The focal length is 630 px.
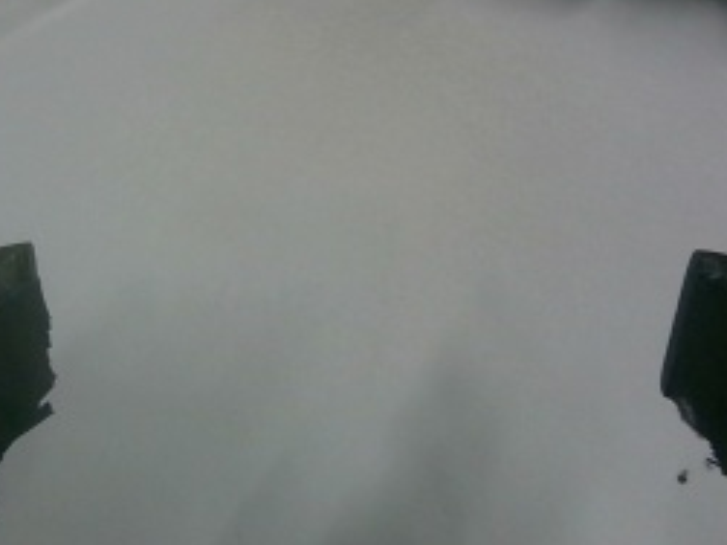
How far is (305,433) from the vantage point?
155 millimetres

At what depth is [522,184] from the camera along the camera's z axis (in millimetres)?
223

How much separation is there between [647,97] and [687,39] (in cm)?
6.0

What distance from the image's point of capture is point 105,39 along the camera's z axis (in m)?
0.233

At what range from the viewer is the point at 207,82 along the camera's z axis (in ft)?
0.746

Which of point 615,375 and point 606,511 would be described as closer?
point 606,511

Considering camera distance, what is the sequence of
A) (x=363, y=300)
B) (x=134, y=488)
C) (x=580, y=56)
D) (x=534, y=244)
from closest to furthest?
(x=134, y=488), (x=363, y=300), (x=534, y=244), (x=580, y=56)

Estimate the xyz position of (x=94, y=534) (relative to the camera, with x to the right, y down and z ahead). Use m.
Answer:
(-0.058, 0.057, 0.132)

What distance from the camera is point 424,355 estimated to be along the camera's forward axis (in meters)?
0.175

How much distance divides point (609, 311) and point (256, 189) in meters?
0.114

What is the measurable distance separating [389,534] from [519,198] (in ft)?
0.397

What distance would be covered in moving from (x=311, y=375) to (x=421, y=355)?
31mm

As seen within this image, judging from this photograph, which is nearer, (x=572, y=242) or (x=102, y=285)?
(x=102, y=285)

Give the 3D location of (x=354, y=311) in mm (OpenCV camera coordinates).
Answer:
(-3, 11, 179)

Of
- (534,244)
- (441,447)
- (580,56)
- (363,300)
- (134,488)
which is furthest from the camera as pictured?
(580,56)

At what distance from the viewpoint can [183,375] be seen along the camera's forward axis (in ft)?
0.517

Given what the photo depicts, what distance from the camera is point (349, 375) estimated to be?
6.56 inches

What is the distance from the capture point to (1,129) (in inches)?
7.72

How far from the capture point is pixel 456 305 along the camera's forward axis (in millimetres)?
187

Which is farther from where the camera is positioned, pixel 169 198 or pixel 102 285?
pixel 169 198

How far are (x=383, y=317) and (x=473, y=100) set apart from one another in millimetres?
110

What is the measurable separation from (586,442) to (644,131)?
5.47 inches

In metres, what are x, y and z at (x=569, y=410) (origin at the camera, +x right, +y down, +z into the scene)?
(0.053, 0.036, 0.173)
